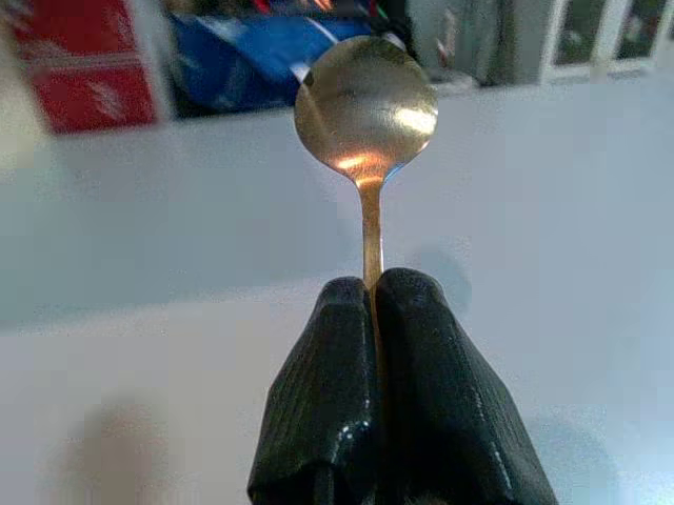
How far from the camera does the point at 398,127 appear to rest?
13.1 cm

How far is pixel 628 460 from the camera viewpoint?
0.161 m

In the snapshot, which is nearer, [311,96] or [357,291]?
[357,291]

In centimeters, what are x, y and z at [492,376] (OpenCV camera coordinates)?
(2.4, 2.0, 6.7)

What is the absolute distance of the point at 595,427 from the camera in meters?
0.172

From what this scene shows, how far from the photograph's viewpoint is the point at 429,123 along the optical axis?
0.133 meters

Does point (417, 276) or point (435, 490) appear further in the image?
point (417, 276)

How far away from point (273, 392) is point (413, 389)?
0.023 meters

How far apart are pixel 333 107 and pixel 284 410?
3.81 inches

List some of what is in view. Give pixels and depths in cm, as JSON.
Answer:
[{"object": "gold spoon", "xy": [364, 102], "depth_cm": 13.1}]

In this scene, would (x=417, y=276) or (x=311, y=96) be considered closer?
(x=417, y=276)

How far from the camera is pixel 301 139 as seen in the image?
13.8 cm

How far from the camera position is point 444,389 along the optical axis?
6.2cm

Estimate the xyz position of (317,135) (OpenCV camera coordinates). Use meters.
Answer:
(-0.007, -0.037, 0.134)

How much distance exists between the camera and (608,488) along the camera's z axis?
153 millimetres

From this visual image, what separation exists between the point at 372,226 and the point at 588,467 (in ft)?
0.416

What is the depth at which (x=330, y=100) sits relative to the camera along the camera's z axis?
0.133 metres

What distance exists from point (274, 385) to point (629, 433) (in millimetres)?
167
